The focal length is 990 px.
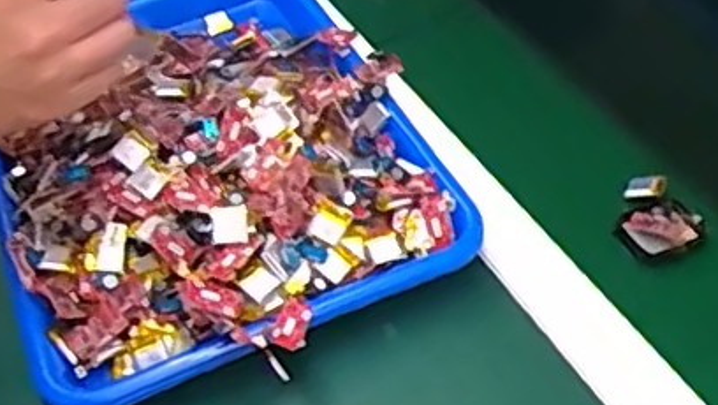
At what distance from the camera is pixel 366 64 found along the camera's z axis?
62.2cm

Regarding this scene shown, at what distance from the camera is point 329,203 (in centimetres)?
53.7

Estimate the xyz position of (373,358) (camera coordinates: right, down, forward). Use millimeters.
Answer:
(8, 83, 530)

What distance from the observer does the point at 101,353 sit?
0.510 m

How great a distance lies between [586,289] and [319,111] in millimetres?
203

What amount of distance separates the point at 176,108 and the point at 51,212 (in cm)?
9.4

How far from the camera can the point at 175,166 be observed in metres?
0.552

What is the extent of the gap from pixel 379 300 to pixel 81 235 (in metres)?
0.167

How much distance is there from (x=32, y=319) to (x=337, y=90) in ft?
0.704

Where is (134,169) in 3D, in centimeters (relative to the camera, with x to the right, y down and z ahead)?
(-12.7, -1.8, 55.8)

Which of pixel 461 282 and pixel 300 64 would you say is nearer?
pixel 461 282

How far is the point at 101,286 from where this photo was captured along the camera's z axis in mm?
527

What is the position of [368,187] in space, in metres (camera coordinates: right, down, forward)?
(0.005, -0.008, 0.553)

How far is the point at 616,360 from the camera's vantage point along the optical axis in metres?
0.599

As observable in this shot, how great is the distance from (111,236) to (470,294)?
0.651 feet

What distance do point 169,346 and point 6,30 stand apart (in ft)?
0.576

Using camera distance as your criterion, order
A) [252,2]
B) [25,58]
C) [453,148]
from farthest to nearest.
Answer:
[252,2]
[453,148]
[25,58]

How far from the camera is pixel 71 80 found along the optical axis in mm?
482

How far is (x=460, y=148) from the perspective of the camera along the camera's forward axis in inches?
24.50

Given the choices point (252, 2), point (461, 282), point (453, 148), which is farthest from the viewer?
point (252, 2)

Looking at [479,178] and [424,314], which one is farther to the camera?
[479,178]

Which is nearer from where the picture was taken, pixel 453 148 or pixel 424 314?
pixel 424 314

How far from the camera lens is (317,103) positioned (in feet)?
1.930
